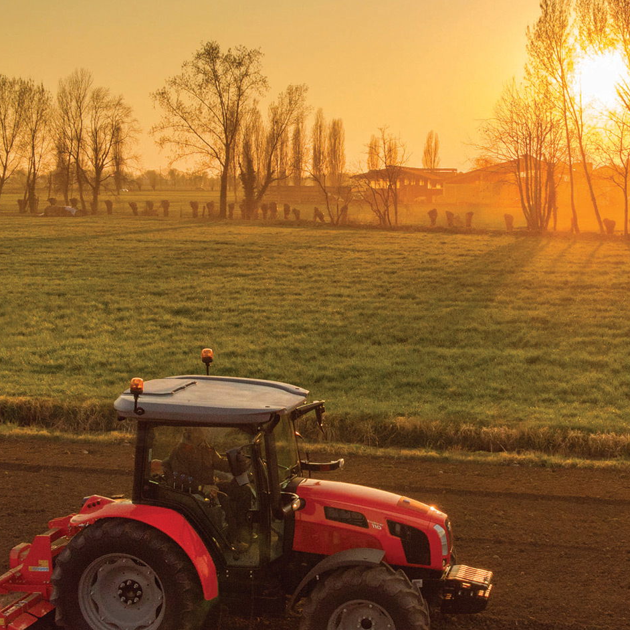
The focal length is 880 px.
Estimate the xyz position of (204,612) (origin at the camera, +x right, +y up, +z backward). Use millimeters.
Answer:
(-875, -2358, -7004)

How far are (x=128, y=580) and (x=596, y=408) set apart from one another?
1267 centimetres

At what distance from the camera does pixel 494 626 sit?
25.3 feet

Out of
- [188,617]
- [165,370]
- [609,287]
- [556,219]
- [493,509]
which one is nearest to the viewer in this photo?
[188,617]

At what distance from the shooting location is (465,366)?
21295 mm

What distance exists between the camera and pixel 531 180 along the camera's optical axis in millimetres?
58558

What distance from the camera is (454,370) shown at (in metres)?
20.8

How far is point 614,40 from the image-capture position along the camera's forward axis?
48.3 metres

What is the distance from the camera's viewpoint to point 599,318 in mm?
26631

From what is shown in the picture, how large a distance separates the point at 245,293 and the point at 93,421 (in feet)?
51.0

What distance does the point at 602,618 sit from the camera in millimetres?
7826

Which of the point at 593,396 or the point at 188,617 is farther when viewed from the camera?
the point at 593,396

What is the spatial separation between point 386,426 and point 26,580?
8.72 m

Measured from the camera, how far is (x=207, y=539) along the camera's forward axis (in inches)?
280

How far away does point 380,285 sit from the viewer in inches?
1273

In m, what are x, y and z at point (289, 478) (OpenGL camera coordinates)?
(-0.21, -1.36, -7.33)

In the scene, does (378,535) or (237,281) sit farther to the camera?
(237,281)

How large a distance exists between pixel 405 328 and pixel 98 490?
14.7 meters

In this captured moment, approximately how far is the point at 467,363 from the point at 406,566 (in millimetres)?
14732

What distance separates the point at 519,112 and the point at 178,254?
2540cm

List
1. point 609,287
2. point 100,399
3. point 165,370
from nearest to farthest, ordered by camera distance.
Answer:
point 100,399
point 165,370
point 609,287

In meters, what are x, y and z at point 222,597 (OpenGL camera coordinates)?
(-0.76, -2.32, -7.23)

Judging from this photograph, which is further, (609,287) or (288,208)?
(288,208)
